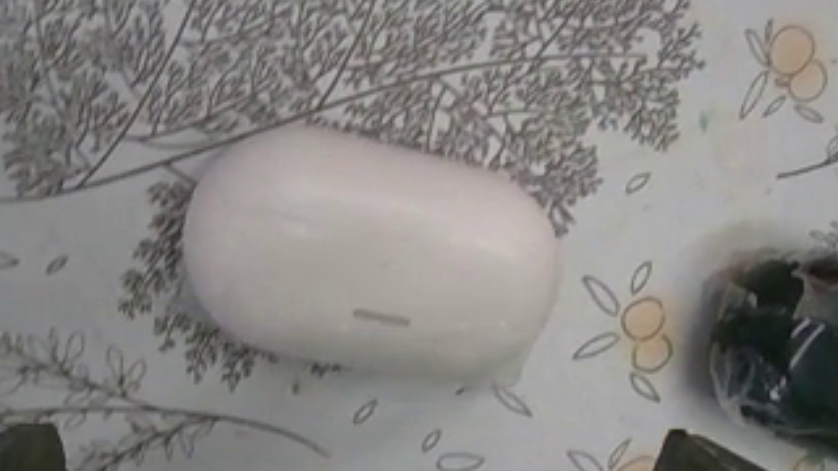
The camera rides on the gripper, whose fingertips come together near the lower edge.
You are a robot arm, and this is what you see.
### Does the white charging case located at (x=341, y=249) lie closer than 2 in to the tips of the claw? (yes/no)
Yes

